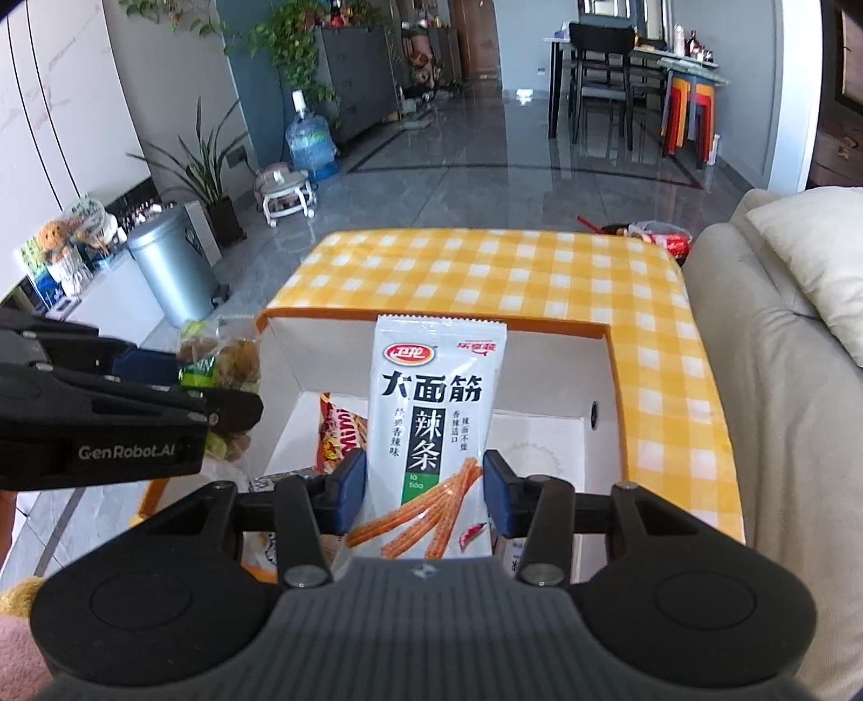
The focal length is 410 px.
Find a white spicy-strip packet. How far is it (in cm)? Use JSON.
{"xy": [436, 371], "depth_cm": 15.6}
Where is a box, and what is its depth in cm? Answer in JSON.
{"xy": [555, 422], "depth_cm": 34.9}
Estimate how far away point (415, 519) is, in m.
0.13
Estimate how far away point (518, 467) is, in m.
0.32
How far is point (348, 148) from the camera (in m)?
2.62
